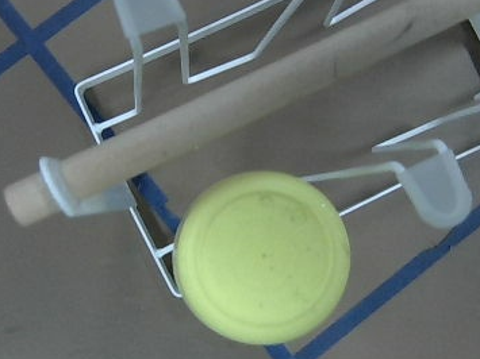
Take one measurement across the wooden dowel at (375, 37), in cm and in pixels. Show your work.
Actual size ≈ 1.3 cm
Opposite edges: (367, 19), (384, 57)
Size in the image = √((384 − 367)² + (57 − 19)²) = 42 px
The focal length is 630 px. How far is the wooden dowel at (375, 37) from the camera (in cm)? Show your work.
Distance from the camera = focal length × actual size / size in the image = 630 × 1.3 / 42 = 19.5 cm
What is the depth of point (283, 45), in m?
0.36
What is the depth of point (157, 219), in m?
0.35
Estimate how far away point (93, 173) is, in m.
0.18
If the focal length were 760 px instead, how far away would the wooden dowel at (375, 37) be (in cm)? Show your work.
Distance from the camera = focal length × actual size / size in the image = 760 × 1.3 / 42 = 23.5 cm
